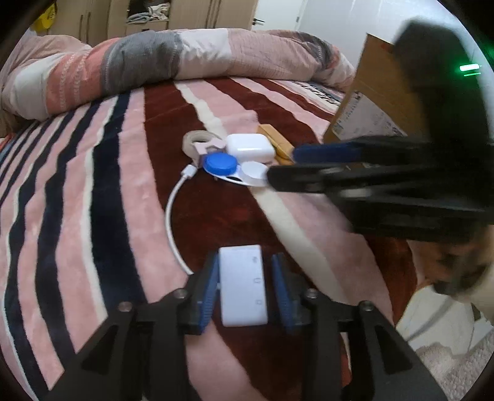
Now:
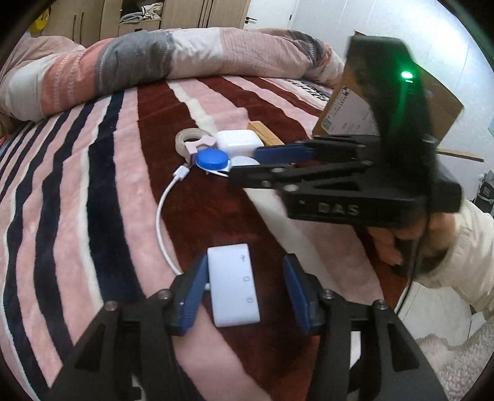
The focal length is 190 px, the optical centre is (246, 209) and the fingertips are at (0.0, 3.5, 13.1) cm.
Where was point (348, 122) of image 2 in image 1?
[359, 127]
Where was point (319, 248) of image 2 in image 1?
[329, 257]
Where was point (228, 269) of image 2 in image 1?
[239, 270]
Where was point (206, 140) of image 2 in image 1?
[216, 143]
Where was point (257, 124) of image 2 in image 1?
[267, 127]
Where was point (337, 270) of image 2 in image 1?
[347, 280]
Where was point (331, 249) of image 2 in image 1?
[341, 258]
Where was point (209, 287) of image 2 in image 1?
[219, 286]
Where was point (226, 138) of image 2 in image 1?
[236, 142]
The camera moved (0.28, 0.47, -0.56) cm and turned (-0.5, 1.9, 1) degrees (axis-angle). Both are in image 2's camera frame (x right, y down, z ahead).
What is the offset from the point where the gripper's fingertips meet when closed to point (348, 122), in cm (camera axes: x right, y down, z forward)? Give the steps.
In image 1: (359, 127)
Lens distortion: too large to triangulate
Estimated depth ≈ 20.0 cm
Right of the camera ≈ 13.1 cm
Down from the camera ≈ -11.1 cm
Offset = (right, down, depth) - fingertips = (13.1, -11.1, 20.0) - (0.0, 3.5, 13.1) = (13.1, -14.6, 6.9) cm
Between the fingers? no
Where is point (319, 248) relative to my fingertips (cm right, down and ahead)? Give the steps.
In image 1: (329, 257)
Lens distortion: small
Corrected for the turn = (329, 257) rotated by (0.5, -1.9, -1) degrees = (322, 253)
Shift in y = 253 - 248 = 5 px, too small to triangulate
Estimated depth ≈ 14.8 cm
Right of the camera ≈ 6.1 cm
Down from the camera ≈ 3.3 cm
Offset = (right, down, depth) - fingertips = (6.1, 3.3, 14.8) - (0.0, 3.5, 13.1) = (6.1, -0.2, 1.7) cm
Between the fingers? no
